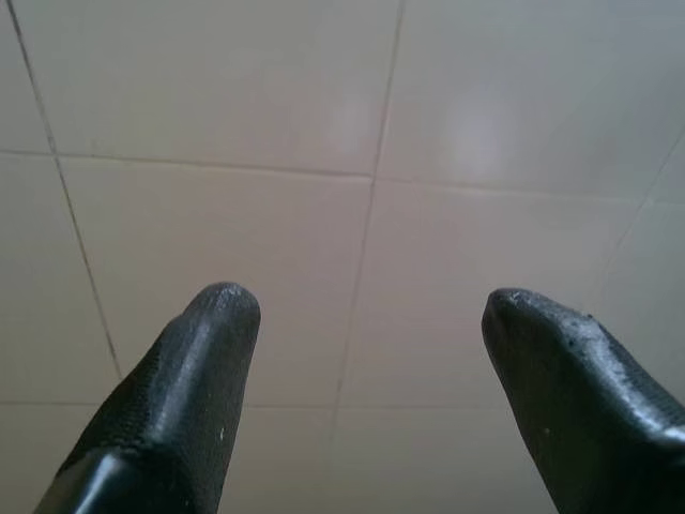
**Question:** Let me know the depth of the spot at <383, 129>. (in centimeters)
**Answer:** 28.1

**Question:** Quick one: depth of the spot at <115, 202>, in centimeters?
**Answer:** 29.3

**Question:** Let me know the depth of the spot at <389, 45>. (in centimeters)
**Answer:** 25.2

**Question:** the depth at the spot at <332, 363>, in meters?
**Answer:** 0.414

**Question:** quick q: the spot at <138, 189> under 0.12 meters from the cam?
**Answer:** nope

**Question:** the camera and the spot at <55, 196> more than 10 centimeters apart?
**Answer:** yep

